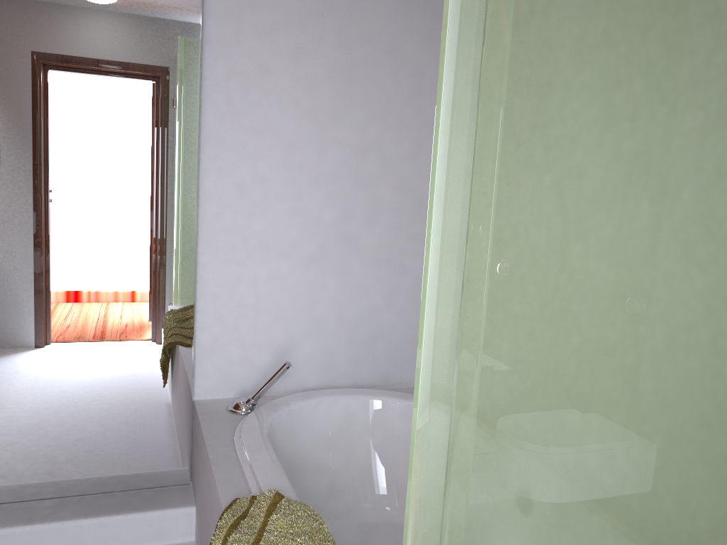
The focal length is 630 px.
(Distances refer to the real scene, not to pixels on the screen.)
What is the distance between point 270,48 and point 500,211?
192cm

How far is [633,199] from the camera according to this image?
1.24ft

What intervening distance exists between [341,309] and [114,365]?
2.78ft

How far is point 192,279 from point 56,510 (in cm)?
89

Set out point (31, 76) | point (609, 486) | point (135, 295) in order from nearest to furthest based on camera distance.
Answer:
point (609, 486) < point (31, 76) < point (135, 295)

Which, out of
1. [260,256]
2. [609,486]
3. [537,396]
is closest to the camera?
[609,486]

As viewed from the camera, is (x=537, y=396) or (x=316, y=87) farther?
(x=316, y=87)

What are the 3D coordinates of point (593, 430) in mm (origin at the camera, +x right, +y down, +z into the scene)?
(149, 103, 410)

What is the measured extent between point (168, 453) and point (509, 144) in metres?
2.12

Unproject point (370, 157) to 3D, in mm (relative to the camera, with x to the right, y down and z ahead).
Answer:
(29, -442, 2415)

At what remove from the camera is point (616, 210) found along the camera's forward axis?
39 centimetres

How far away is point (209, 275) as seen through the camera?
2275 mm

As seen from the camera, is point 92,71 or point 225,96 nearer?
point 92,71

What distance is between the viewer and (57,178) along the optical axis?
2039 millimetres

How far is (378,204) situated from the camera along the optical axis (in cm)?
246

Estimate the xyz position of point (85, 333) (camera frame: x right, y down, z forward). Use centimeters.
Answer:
(-95, 21, 214)

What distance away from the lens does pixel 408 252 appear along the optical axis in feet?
8.30

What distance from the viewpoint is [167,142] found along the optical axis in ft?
7.01

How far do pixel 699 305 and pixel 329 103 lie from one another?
2.12 metres

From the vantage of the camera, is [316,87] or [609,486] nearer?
[609,486]

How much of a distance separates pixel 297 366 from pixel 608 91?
2.14 meters

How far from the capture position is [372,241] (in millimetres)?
2472

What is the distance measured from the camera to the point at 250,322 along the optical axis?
2353mm
